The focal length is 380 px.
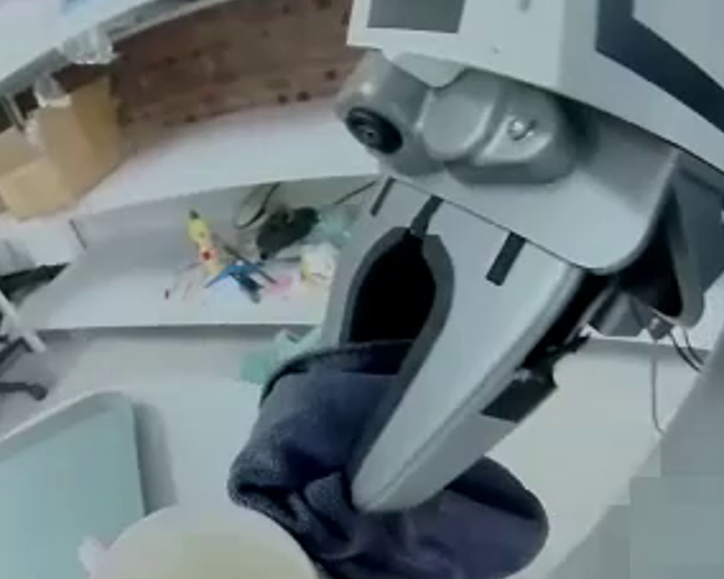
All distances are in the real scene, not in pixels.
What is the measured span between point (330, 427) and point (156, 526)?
0.07m

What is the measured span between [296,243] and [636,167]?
49.75 inches

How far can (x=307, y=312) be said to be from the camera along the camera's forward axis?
1.07 m

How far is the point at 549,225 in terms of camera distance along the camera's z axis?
79 mm

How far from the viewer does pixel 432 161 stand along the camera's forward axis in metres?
0.11

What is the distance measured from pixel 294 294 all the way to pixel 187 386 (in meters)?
0.88

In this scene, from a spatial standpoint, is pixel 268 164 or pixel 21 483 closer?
pixel 21 483

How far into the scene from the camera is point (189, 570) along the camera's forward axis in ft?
0.34

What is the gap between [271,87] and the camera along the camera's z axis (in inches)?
52.46

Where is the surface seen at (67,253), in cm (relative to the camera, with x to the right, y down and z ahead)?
(-154.5, -28.0, 178.2)

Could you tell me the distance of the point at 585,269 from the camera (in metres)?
0.07

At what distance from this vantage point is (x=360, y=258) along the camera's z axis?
5.53 inches

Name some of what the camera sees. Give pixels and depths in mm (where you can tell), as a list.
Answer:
- cloth [404, 511]
- mug wall [174, 577]: 103 mm

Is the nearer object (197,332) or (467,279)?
(467,279)

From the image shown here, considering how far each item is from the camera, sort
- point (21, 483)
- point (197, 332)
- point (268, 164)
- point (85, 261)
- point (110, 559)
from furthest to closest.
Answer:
point (85, 261), point (197, 332), point (268, 164), point (21, 483), point (110, 559)

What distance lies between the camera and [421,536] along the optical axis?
0.12 m

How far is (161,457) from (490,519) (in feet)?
0.66

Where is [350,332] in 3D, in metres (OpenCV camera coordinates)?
(-0.004, 0.015, 0.137)
